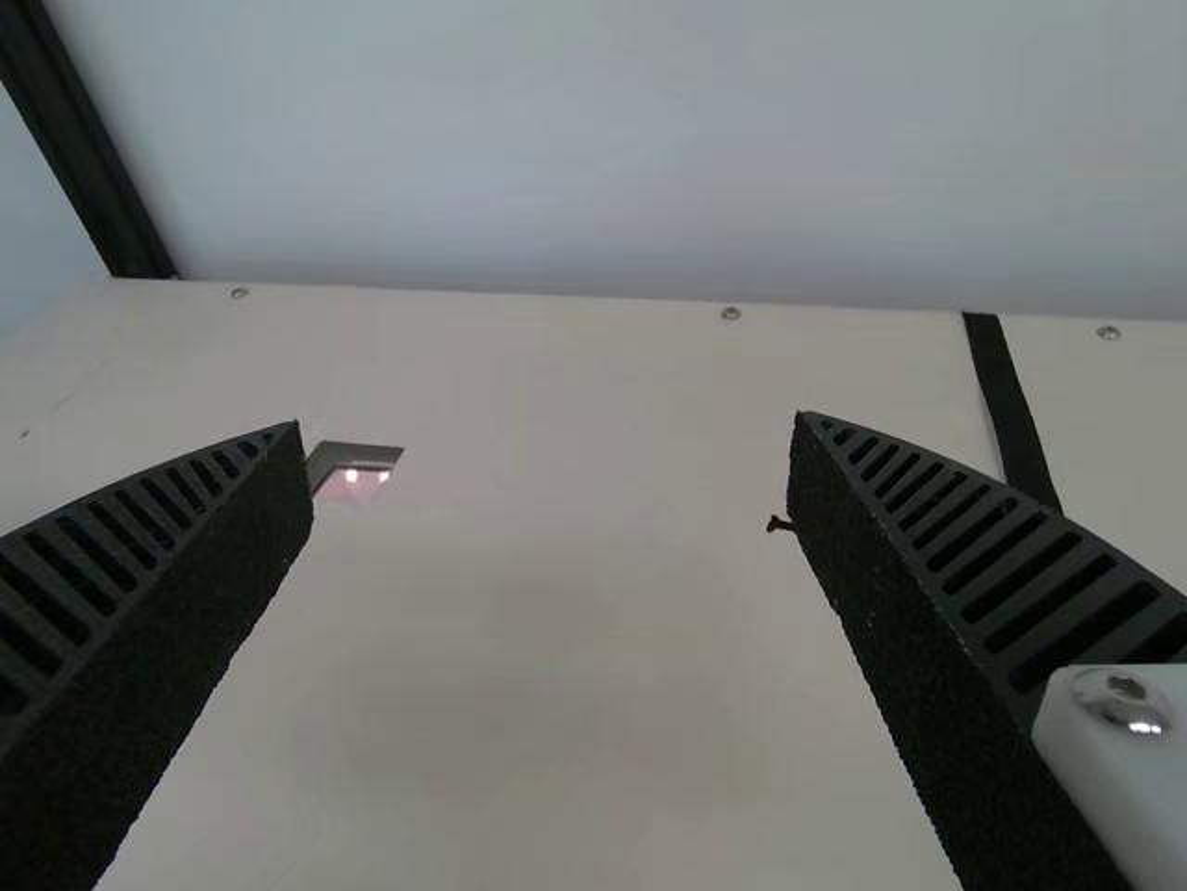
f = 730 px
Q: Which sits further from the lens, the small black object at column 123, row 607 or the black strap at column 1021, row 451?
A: black strap
